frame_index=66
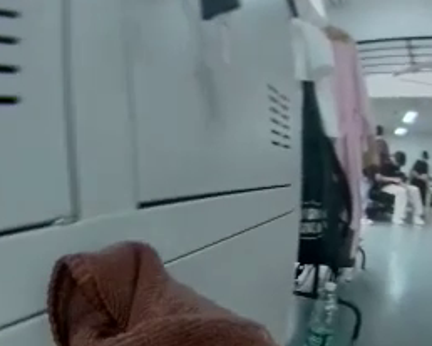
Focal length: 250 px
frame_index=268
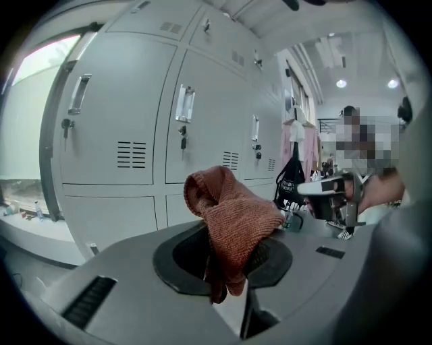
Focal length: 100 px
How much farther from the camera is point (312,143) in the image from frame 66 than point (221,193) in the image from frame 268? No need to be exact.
0.95 metres.
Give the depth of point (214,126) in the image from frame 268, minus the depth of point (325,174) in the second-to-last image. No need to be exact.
-0.69 metres.
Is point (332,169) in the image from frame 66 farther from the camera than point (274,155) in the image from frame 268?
Yes.
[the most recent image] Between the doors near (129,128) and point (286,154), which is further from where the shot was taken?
Point (286,154).
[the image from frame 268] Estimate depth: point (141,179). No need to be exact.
Approx. 0.21 metres.
